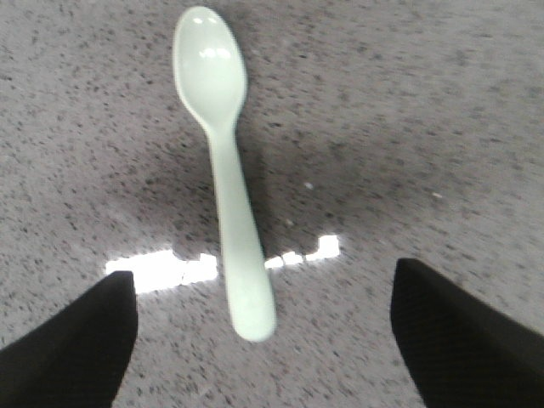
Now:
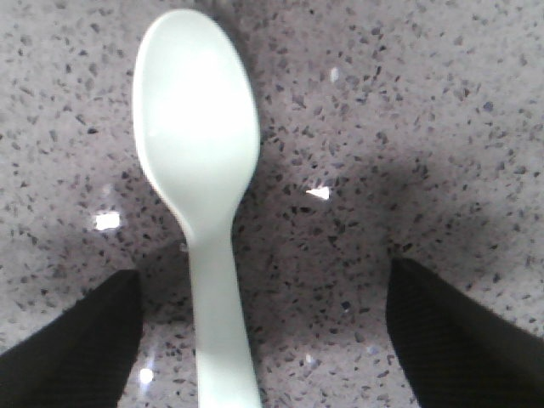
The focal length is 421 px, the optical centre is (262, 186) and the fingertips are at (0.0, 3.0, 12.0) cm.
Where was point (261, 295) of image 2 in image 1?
[256, 180]
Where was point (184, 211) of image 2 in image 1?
[205, 119]
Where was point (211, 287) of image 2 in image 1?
[224, 164]
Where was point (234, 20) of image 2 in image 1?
[227, 15]
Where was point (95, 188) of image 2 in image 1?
[152, 116]
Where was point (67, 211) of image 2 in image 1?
[136, 131]
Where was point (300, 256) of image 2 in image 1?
[277, 153]
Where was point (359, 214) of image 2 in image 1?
[310, 126]
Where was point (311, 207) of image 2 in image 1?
[280, 123]
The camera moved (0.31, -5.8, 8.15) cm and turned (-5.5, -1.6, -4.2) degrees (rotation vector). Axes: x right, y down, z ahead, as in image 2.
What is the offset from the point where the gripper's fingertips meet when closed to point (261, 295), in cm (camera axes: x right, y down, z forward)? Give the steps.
Same point in image 1: (256, 180)
Lens distortion: small
Without the rotation = (256, 180) rotated by (5.5, 1.6, 4.2) degrees = (270, 139)
Disparity in y = 139 − 295 = -156 px
Pixels from centre = 139 − 186 = -47 px
Depth = (focal length × move down − pixels from centre × move ahead) / disparity = (421 × (-5.8) − (-47) × 8.15) / (-156) = (-2441.8 − (-383.05)) / (-156) = -2058.75 / (-156) = 13.2 cm
Right of the camera = (x − centre x) × depth / focal length = (261 − 262) × 13.2 / 421 = 0.0 cm
Down from the camera = (y − centre y) × depth / focal length = (295 − 186) × 13.2 / 421 = 3.4 cm
From the fingertips = (right, down, depth) − fingertips = (0.0, 3.4, 13.2) − (0.0, 3.0, 12.0) = (0.0, 0.4, 1.2) cm
Is that point where the fingertips would close? maybe
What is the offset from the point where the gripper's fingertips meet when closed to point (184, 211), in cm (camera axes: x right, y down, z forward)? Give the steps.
Same point in image 1: (205, 119)
Lens distortion: small
Without the rotation = (205, 119) rotated by (5.5, 1.6, 4.2) degrees = (223, 73)
Disparity in y = 73 − 211 = -138 px
Pixels from centre = 73 − 186 = -113 px
Depth = (focal length × move down − pixels from centre × move ahead) / disparity = (421 × (-5.8) − (-113) × 8.15) / (-138) = (-2441.8 − (-920.95)) / (-138) = -1520.85 / (-138) = 11.0 cm
Right of the camera = (x − centre x) × depth / focal length = (184 − 262) × 11.0 / 421 = -2.0 cm
Down from the camera = (y − centre y) × depth / focal length = (211 − 186) × 11.0 / 421 = 0.7 cm
From the fingertips = (right, down, depth) − fingertips = (-2.0, 0.7, 11.0) − (0.0, 3.0, 12.0) = (-2.0, -2.3, -1.0) cm
Is that point where the fingertips would close? no
